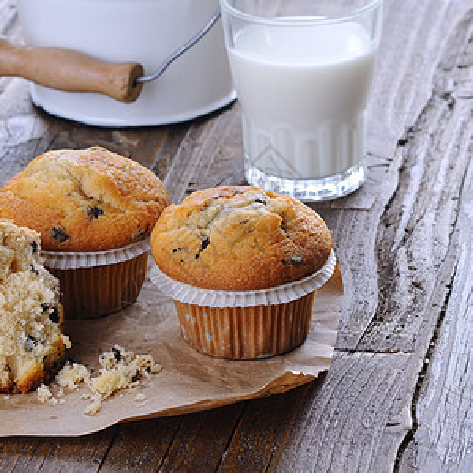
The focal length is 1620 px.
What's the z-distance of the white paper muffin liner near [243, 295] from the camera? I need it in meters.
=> Estimated at 0.638 meters.
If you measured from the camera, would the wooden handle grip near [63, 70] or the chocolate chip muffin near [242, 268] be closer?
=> Pretty sure it's the chocolate chip muffin.
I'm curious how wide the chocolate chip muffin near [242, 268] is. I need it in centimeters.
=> I'd say 7.1 centimeters.
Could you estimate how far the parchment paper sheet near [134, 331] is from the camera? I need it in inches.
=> The depth is 26.7 inches.
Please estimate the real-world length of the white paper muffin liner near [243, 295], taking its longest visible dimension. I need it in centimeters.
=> Looks like 6.6 centimeters.
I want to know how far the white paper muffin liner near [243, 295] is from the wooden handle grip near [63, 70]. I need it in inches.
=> About 9.9 inches.
